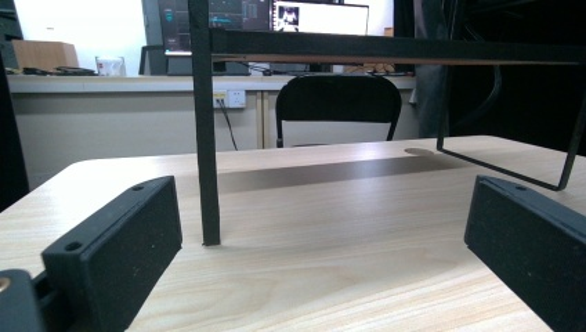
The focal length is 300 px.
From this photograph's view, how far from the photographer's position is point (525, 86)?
126.5 centimetres

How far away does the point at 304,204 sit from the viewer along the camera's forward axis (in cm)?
34.0

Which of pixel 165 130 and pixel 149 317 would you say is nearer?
pixel 149 317

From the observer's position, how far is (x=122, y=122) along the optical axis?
4.456 feet

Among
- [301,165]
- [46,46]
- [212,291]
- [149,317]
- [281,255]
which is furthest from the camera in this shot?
[46,46]

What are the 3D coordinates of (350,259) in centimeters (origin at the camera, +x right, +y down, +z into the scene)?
(4.9, 7.7, 24.7)

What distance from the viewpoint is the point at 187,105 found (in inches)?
56.04

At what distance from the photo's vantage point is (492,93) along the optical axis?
1.321 meters

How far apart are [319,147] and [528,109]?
47.23 inches

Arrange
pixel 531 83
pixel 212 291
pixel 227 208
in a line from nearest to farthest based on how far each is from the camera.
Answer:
pixel 212 291, pixel 227 208, pixel 531 83

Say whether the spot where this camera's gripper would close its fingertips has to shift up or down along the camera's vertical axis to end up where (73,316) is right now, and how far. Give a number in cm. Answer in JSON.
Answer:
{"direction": "down", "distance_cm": 2.3}

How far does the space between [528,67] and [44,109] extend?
204.6 centimetres

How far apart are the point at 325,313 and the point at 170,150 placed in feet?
4.628

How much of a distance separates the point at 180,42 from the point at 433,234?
1695 mm

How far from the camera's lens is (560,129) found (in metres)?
1.189

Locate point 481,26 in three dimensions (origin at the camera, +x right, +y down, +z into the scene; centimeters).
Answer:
(86.6, -63.2, 135.3)

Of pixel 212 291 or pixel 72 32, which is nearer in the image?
pixel 212 291

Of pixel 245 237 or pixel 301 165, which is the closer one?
pixel 245 237

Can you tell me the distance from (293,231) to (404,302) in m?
0.117

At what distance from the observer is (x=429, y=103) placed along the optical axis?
1442mm

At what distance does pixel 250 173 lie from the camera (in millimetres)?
434

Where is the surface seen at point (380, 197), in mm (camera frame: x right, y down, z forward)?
(107, 38, 360)

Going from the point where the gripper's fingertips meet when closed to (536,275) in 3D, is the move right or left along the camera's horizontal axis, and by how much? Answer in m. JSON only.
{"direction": "right", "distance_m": 0.048}

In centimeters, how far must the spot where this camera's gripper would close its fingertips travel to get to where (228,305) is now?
13.3

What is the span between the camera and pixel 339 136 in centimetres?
161.1

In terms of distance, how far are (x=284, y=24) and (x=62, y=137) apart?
1266mm

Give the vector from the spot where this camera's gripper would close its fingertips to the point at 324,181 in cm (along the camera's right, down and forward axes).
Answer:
(3.3, 1.5, 28.8)
